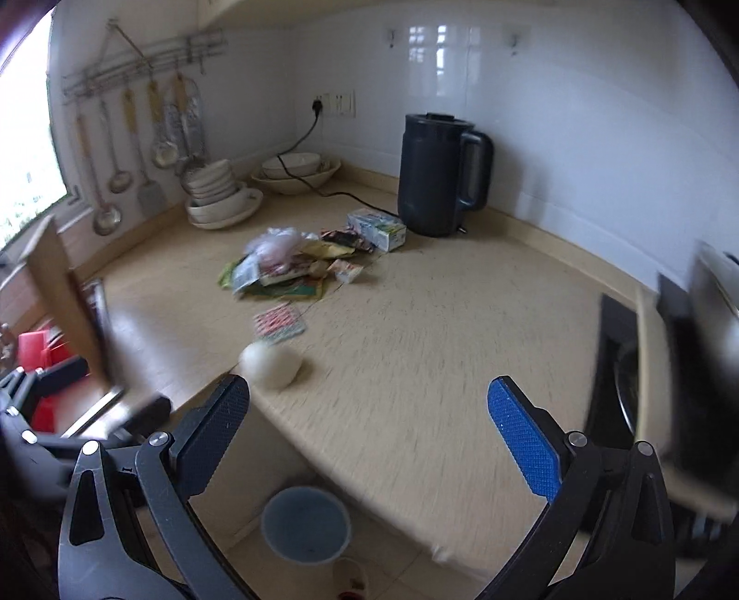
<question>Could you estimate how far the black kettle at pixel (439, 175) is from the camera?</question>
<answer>45.0 cm.</answer>
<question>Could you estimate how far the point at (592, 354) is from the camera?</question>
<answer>32.6 cm.</answer>
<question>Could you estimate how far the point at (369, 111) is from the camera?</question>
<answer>61.2 cm.</answer>
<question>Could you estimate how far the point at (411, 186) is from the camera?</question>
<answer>50.0 cm.</answer>
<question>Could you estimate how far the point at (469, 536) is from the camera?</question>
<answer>18.5 cm.</answer>
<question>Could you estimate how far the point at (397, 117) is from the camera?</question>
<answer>58.1 cm.</answer>
